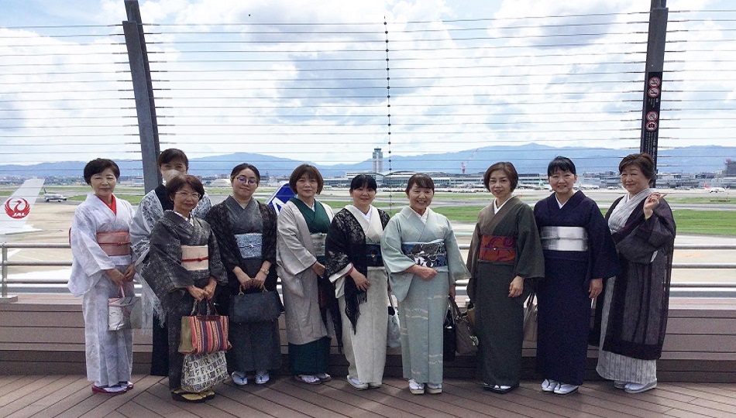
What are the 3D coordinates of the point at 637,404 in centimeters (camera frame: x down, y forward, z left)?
(121, 354, -166)

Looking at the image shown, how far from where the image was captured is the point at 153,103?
4.58 meters

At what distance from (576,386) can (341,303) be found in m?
1.64

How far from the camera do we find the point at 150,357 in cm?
423

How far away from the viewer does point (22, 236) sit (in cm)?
2192

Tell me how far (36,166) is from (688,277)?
11914 mm

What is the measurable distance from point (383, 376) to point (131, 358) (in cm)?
176

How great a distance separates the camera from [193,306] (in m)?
3.65

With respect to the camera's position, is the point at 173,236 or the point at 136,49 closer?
the point at 173,236

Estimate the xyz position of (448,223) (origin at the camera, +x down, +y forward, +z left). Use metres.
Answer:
(0.10, 3.84, -0.54)

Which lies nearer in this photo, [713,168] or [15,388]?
[15,388]

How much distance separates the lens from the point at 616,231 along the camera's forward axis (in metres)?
3.80

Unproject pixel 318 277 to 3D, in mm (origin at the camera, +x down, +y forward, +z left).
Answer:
(480, 4008, 350)

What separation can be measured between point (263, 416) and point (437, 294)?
131 cm

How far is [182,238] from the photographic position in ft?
11.8

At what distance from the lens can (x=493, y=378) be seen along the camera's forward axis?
3766 millimetres

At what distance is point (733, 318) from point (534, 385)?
1490 millimetres

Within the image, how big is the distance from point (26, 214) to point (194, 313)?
628 inches

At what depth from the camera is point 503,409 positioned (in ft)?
11.4

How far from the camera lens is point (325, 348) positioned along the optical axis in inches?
158
